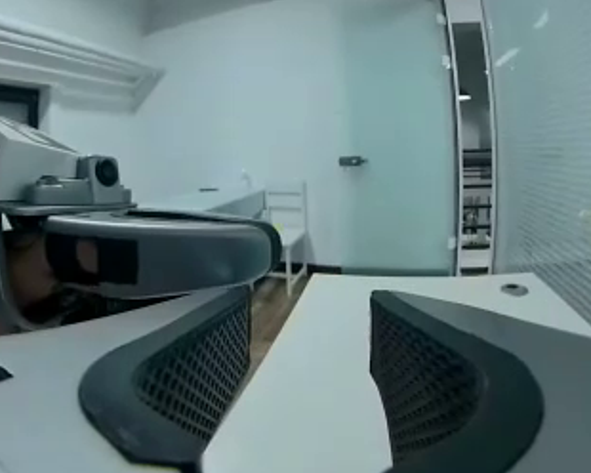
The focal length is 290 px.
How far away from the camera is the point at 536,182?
2.629 feet

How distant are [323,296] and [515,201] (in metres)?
0.935

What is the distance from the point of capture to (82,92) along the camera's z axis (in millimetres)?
2251

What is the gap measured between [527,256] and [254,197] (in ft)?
6.283

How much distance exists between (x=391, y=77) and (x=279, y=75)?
968 millimetres

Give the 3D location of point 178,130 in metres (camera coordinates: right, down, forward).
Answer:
(-1.237, -1.046, 2.730)

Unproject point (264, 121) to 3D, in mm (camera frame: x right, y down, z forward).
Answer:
(-286, -1003, 2388)

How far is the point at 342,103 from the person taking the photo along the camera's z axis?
83.19 inches

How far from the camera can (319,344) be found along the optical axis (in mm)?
497

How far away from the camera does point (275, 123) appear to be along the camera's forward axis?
92.80 inches

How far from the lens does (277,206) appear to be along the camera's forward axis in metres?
2.604

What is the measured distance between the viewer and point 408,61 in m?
1.821

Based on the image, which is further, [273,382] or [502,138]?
[502,138]

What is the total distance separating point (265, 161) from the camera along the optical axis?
250.2 centimetres

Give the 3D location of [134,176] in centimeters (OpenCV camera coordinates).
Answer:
(-184.3, -60.2, 301.1)

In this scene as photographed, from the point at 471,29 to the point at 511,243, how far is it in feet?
7.562

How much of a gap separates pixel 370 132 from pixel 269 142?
89.2cm

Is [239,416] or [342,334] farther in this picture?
[342,334]

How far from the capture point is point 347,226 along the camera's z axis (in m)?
2.444

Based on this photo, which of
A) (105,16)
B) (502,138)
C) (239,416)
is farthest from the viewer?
(105,16)

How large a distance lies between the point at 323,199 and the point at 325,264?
589 millimetres

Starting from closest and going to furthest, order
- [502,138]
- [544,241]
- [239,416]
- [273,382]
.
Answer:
1. [239,416]
2. [273,382]
3. [544,241]
4. [502,138]

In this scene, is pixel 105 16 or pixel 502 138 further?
pixel 105 16
